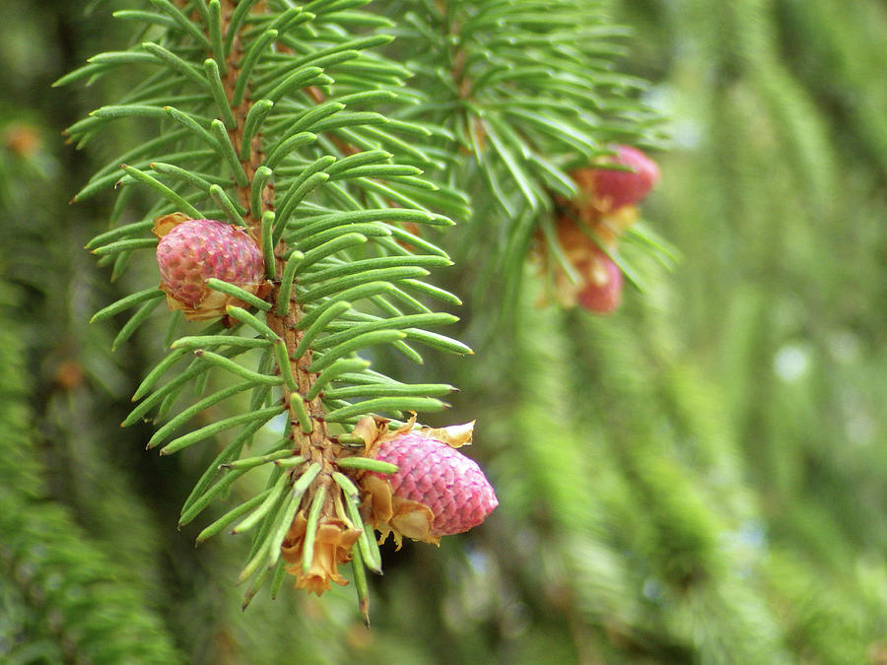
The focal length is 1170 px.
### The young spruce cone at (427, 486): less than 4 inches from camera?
No

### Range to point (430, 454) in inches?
6.1

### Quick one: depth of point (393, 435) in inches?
6.2

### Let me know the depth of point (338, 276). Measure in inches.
6.4

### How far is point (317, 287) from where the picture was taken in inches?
6.5

